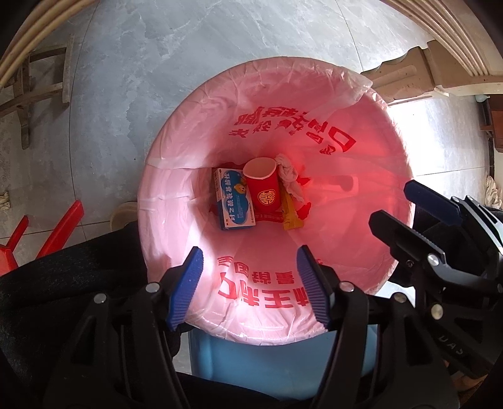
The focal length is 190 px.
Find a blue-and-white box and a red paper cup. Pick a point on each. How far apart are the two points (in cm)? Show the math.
Blue-and-white box: pixel (234, 200), depth ~ 33.7 cm
Red paper cup: pixel (262, 186), depth ~ 32.1 cm
Offset in the image plane ~ 5.4 cm
Depth offset = 33.7 - 32.1 = 1.6 cm
Straight-line distance = sqrt(offset in the image plane**2 + depth offset**2) = sqrt(5.4**2 + 1.6**2) = 5.6 cm
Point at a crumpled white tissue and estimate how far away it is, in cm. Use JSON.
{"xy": [289, 176], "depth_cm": 34.8}
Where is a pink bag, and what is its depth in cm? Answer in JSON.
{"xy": [176, 189], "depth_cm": 15.5}
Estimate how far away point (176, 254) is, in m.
0.144
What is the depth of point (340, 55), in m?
0.365
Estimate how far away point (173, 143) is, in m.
0.111
